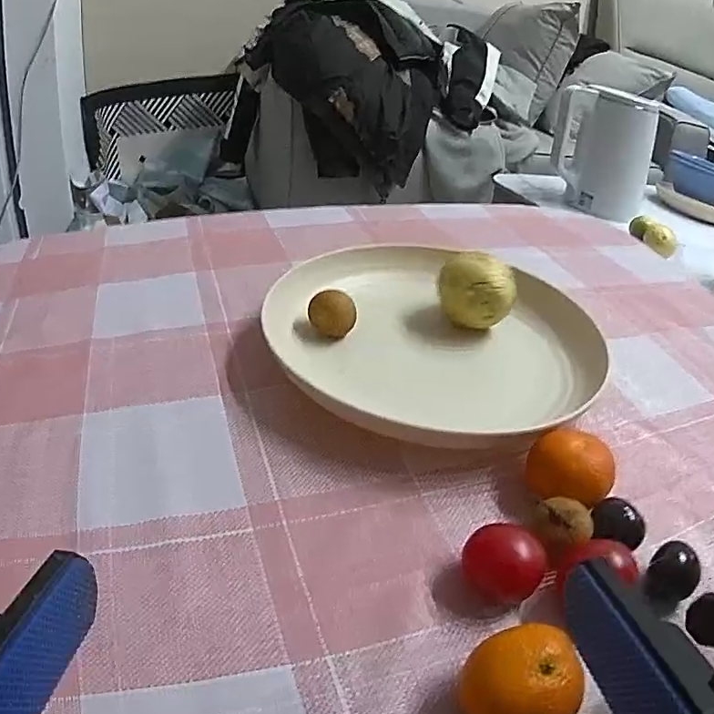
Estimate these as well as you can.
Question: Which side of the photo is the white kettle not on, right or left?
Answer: left

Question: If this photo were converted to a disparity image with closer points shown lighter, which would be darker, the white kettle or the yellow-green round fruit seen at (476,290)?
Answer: the white kettle

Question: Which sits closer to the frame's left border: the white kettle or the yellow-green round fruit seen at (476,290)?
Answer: the yellow-green round fruit

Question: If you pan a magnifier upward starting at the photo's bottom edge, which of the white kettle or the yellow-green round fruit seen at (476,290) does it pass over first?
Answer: the yellow-green round fruit

